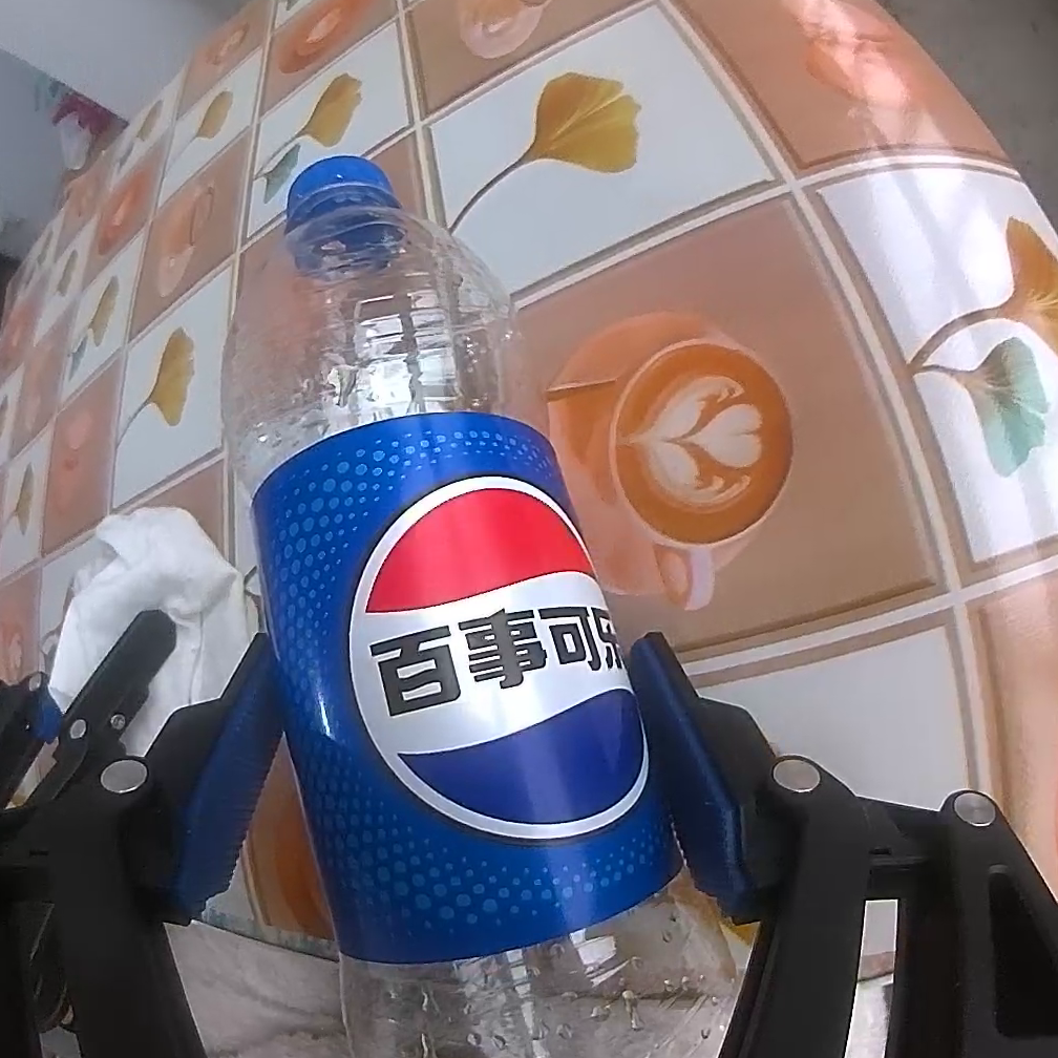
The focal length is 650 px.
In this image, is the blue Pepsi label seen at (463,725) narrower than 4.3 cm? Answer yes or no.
No

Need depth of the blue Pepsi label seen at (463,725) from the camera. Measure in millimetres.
That's 88 mm.

